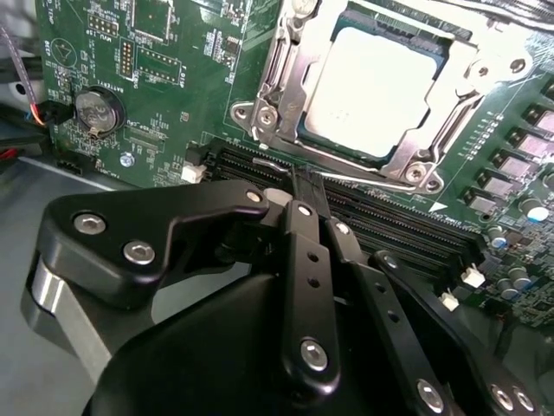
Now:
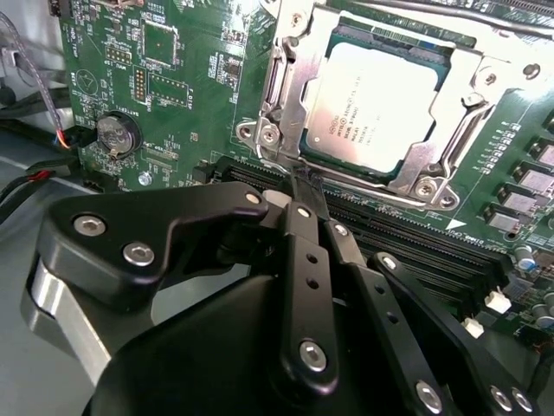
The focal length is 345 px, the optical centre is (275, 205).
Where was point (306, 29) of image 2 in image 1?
[313, 10]
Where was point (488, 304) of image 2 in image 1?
[465, 280]
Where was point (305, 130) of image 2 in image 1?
[303, 113]
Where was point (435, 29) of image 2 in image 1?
[435, 20]
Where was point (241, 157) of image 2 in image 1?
[233, 139]
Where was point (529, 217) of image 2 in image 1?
[503, 200]
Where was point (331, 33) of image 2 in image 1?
[339, 16]
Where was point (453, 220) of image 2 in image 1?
[436, 203]
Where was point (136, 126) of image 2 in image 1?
[119, 103]
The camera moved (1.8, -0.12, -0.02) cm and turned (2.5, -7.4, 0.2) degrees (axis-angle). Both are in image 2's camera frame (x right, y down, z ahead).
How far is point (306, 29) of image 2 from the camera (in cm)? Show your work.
Match in image 1: (313, 10)
Lens distortion: small
With the camera's turn undone = (313, 10) rotated by (-2.5, 7.4, -0.2) degrees = (357, 25)
Shift in x = 357 - 306 = 51 px
Pixels from centre = 357 - 275 = 82 px
Depth = (focal length * move right - pixels from centre * move ahead) / shift = (345 * 1.8 - 82 * (-0.02)) / 51 = (621 - (-1.64)) / 51 = 622.64 / 51 = 12.2 cm
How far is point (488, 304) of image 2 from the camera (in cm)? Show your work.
Match in image 1: (465, 280)
Lens distortion: small
With the camera's turn undone = (465, 280) rotated by (-2.5, 7.4, -0.2) degrees = (531, 302)
Shift in x = 531 - 488 = 43 px
Pixels from centre = 531 - 275 = 256 px
Depth = (focal length * move right - pixels from centre * move ahead) / shift = (345 * 1.8 - 256 * (-0.02)) / 43 = (621 - (-5.12)) / 43 = 626.12 / 43 = 14.6 cm
